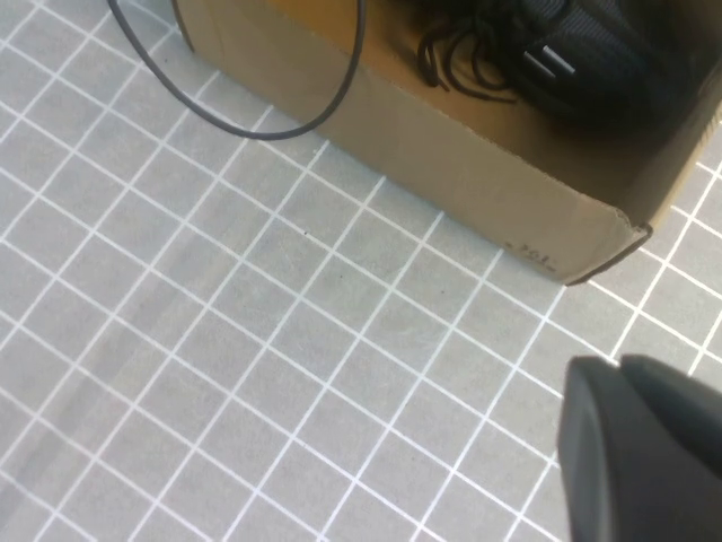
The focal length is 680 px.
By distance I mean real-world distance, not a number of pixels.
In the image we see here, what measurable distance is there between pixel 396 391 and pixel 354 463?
0.053 meters

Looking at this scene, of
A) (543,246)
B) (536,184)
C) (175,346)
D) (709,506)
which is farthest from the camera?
(175,346)

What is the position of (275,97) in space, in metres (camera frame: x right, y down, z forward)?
(-0.052, -0.126, 0.473)

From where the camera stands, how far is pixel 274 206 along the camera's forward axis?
0.473 metres

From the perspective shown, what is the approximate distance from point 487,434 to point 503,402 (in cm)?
2.3

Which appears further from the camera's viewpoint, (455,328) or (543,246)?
(455,328)

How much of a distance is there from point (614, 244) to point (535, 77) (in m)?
0.164

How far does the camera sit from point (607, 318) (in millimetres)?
456

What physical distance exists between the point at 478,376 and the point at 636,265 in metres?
0.134

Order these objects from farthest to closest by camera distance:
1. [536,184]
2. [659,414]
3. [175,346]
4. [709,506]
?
[175,346]
[536,184]
[659,414]
[709,506]

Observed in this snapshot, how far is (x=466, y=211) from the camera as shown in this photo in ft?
1.446

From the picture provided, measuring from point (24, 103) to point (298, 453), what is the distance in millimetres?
315

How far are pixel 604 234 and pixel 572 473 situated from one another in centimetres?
26.3

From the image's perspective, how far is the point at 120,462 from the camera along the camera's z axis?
0.430 metres

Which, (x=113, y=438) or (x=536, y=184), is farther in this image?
(x=113, y=438)

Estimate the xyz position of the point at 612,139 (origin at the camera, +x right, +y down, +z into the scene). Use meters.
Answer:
(0.185, -0.099, 0.486)

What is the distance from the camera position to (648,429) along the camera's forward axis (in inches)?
3.62

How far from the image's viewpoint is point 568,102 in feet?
1.542

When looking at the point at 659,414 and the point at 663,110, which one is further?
the point at 663,110

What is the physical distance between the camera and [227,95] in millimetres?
493

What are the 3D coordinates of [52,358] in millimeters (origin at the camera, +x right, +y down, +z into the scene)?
(-194, 52, 446)

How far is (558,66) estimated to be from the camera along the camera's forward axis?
454mm

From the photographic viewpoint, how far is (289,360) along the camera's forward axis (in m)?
0.447
